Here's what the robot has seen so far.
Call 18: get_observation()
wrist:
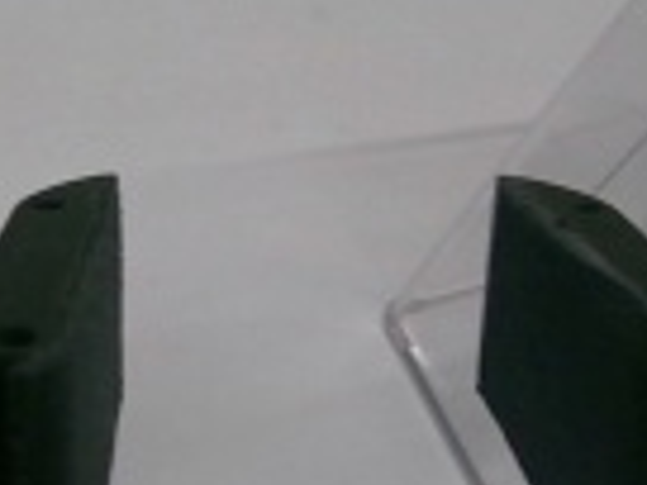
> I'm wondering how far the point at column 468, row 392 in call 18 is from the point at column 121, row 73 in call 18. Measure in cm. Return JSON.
{"value_cm": 11.2}
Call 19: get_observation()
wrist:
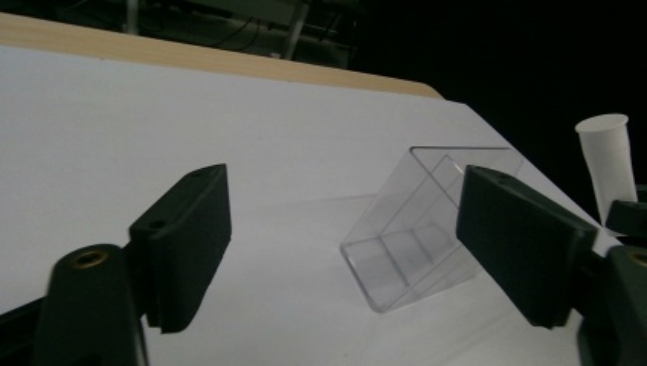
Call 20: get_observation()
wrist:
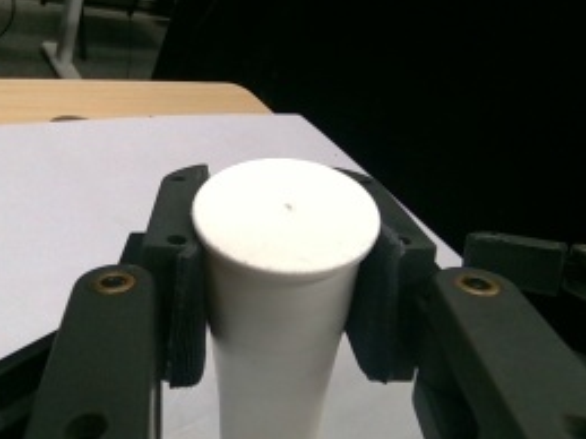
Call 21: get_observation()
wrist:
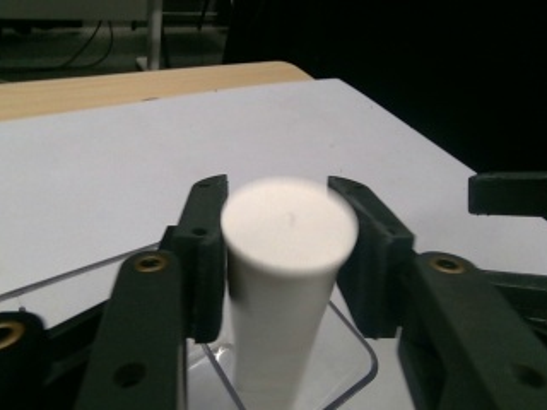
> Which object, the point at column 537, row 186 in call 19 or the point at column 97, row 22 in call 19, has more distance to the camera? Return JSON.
{"value": "point at column 97, row 22 in call 19"}
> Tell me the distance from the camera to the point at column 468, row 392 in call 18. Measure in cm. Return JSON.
{"value_cm": 23.0}
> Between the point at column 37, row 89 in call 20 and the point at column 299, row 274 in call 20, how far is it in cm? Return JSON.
{"value_cm": 41.8}
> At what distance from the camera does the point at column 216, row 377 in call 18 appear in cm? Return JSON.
{"value_cm": 21.1}
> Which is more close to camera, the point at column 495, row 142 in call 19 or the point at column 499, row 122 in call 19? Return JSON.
{"value": "point at column 495, row 142 in call 19"}
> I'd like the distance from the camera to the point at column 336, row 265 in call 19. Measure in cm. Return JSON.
{"value_cm": 24.7}
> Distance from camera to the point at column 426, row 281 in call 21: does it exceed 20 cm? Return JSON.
{"value": false}
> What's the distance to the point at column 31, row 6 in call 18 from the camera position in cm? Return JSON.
{"value_cm": 25.2}
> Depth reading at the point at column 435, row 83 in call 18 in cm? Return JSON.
{"value_cm": 29.4}
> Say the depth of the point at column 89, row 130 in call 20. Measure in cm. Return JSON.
{"value_cm": 35.8}
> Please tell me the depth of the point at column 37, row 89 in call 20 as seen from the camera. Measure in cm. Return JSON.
{"value_cm": 40.6}
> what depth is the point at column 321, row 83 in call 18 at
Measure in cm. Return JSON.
{"value_cm": 27.6}
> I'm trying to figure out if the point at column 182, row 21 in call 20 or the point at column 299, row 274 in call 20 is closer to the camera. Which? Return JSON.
{"value": "point at column 299, row 274 in call 20"}
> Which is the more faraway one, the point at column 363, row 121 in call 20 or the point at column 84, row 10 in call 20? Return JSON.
{"value": "point at column 84, row 10 in call 20"}
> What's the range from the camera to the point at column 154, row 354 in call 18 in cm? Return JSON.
{"value_cm": 20.9}
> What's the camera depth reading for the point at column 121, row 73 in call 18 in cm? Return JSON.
{"value_cm": 25.1}
